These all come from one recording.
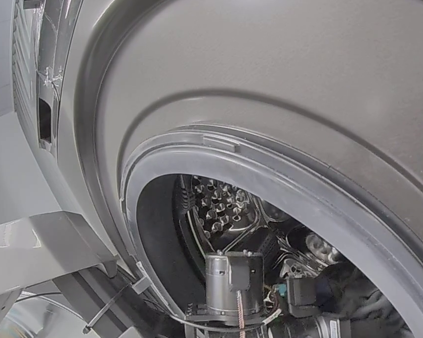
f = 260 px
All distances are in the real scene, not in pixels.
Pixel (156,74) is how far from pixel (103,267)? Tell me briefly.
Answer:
From pixel (103,267) to pixel (156,74) it is 7.3 inches.
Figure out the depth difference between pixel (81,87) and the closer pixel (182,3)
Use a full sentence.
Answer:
The camera's distance to pixel (81,87) is greater than its distance to pixel (182,3) by 3.6 inches.
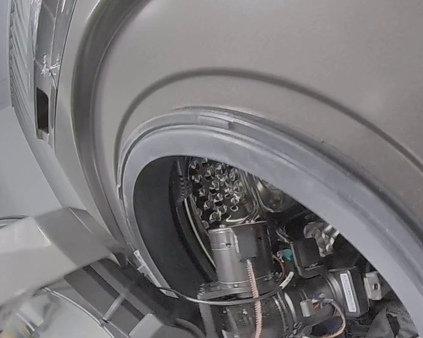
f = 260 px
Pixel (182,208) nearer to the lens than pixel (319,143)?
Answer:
no
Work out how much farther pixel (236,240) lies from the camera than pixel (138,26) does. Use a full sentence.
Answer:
The additional distance from the camera to pixel (236,240), beyond pixel (138,26), is 3.6 inches.
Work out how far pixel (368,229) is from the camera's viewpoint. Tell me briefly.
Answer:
The camera's distance to pixel (368,229) comes out to 2.9 inches.
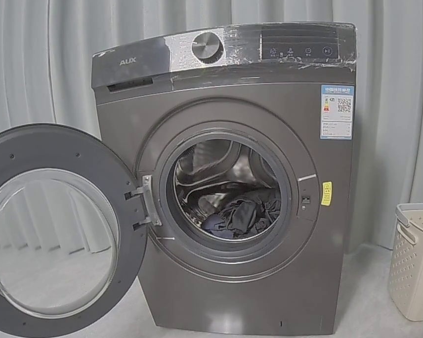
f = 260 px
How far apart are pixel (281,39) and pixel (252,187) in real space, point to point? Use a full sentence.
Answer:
Measured point to point, pixel (281,39) and pixel (252,187) are 19.2 inches apart.
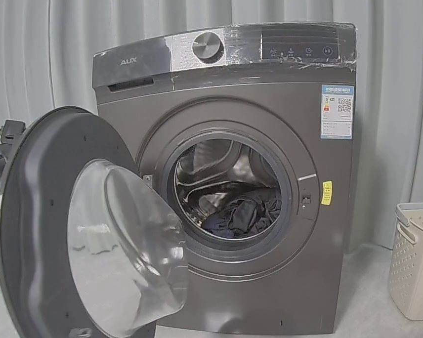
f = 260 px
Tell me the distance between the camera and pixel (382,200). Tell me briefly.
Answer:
The range from the camera to pixel (382,200) is 39.9 inches.
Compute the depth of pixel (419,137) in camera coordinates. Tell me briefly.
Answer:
Looking through the camera, pixel (419,137) is about 35.5 inches away.
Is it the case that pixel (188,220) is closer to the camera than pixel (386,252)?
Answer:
yes
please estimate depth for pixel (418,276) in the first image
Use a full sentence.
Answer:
The camera is separated from pixel (418,276) in the first image by 2.5 inches.
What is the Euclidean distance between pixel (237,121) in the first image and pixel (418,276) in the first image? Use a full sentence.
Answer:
The straight-line distance between pixel (237,121) in the first image and pixel (418,276) in the first image is 3.5 inches.
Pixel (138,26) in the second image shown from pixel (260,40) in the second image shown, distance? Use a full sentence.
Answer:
The estimated distance from pixel (260,40) in the second image shown to pixel (138,26) in the second image shown is 2.7 inches.
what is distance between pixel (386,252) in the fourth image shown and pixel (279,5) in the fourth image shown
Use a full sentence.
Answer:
The distance from pixel (386,252) in the fourth image shown to pixel (279,5) in the fourth image shown is 48.0 inches.
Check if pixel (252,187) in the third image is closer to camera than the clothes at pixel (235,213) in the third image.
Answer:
no
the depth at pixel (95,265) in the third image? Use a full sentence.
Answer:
Judging by eye, pixel (95,265) in the third image is 51.4 inches from the camera.
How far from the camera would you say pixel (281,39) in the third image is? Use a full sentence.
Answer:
The picture puts pixel (281,39) in the third image at a depth of 19.2 inches.
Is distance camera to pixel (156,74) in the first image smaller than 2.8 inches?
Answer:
no
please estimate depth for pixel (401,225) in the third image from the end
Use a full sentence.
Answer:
Pixel (401,225) in the third image from the end has a depth from the camera of 2.6 inches.
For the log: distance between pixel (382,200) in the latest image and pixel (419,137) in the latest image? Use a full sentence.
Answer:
The distance separating pixel (382,200) in the latest image and pixel (419,137) in the latest image is roughly 13.6 inches.
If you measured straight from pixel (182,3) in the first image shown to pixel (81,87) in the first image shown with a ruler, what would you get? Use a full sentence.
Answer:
The direct distance between pixel (182,3) in the first image shown and pixel (81,87) in the first image shown works out to 4.8 inches.
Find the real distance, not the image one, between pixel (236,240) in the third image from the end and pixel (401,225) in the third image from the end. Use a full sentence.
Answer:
The straight-line distance between pixel (236,240) in the third image from the end and pixel (401,225) in the third image from the end is 6.2 inches.
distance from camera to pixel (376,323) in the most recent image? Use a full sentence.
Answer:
Seen from the camera, pixel (376,323) in the most recent image lies at a depth of 24.4 inches.
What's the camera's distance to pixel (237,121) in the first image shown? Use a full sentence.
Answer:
The camera sees pixel (237,121) in the first image shown at a depth of 4.1 inches.
